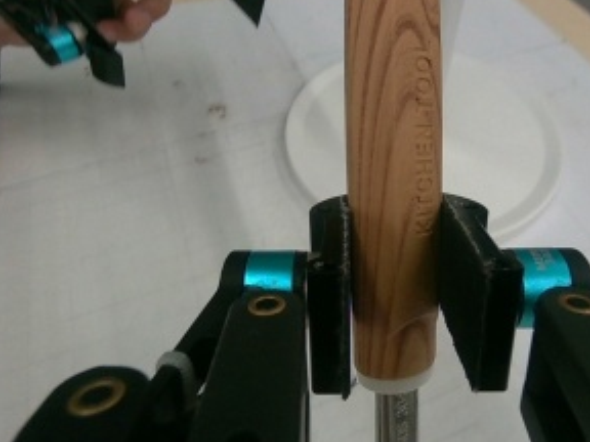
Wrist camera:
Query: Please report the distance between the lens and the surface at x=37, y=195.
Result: The camera is 334 mm from the surface at x=37, y=195.
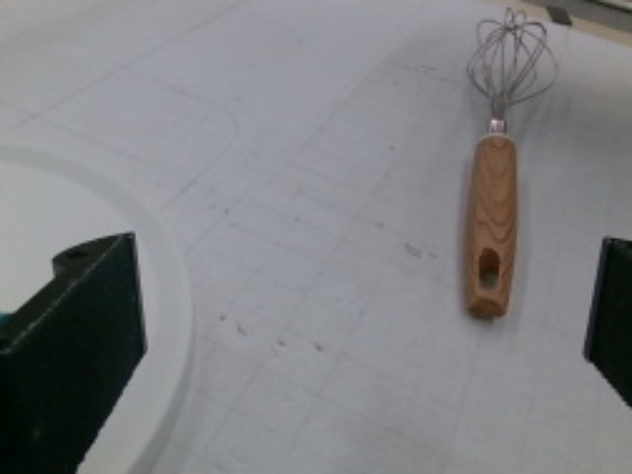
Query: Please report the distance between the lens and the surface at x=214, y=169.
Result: The camera is 279 mm from the surface at x=214, y=169.
